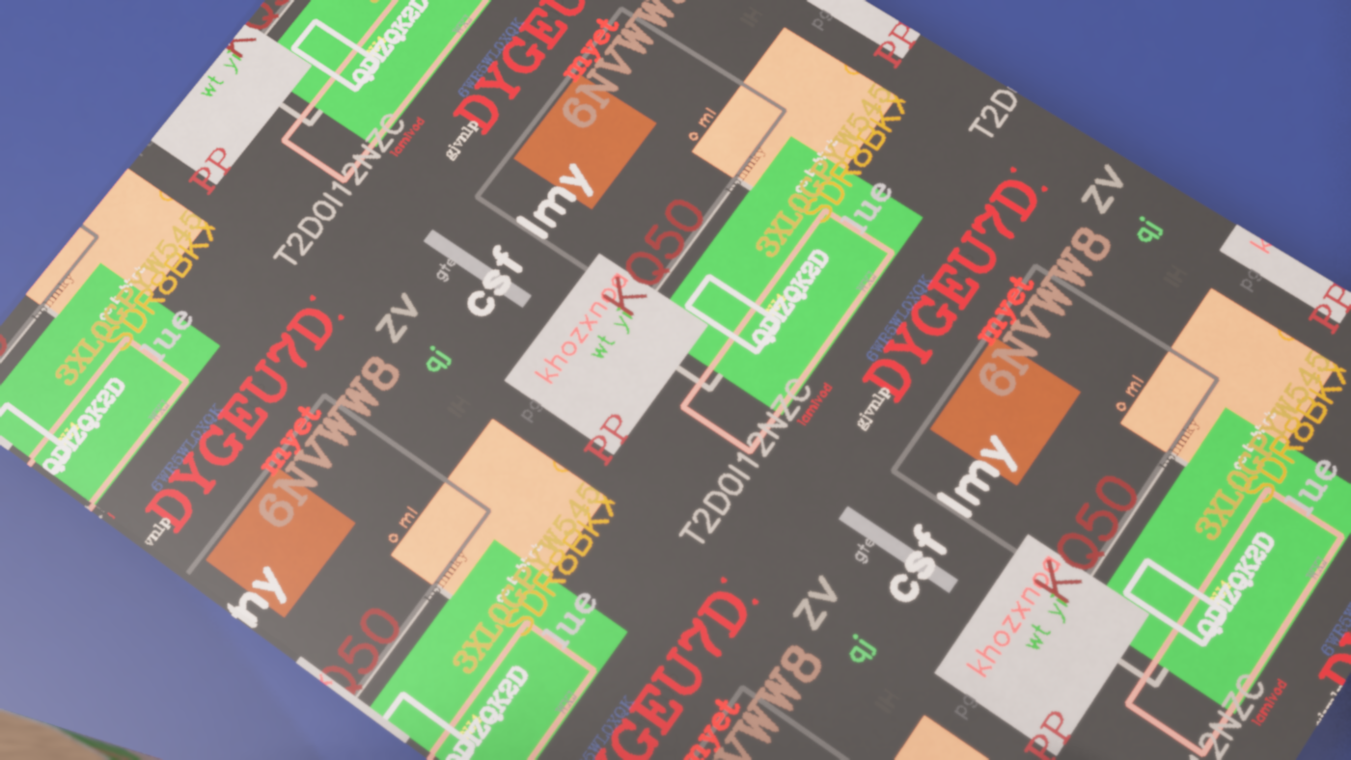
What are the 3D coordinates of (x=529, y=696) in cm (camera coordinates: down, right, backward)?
(4.2, -2.0, -27.1)

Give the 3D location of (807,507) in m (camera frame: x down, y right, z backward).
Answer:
(0.017, 0.018, -0.275)

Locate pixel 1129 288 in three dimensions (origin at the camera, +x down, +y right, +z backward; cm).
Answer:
(-1.3, 6.3, -28.1)

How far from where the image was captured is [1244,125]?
30.1cm

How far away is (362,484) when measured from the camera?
0.280m

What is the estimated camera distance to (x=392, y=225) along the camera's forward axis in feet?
0.954

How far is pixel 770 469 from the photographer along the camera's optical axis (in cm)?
27.7

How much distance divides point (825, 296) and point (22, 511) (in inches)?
4.78

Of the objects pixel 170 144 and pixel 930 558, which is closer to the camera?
pixel 930 558

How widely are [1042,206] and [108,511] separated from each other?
5.40 inches

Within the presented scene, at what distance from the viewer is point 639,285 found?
28.6 centimetres

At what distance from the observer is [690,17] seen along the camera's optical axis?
0.297 meters

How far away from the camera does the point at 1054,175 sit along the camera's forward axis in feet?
0.939

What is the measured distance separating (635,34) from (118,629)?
0.114 m

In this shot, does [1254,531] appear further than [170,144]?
No

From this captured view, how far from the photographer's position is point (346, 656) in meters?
0.274

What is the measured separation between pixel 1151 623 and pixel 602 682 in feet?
0.240

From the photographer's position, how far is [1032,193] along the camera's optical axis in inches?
11.24

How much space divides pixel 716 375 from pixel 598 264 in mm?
24

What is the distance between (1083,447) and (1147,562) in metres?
0.018
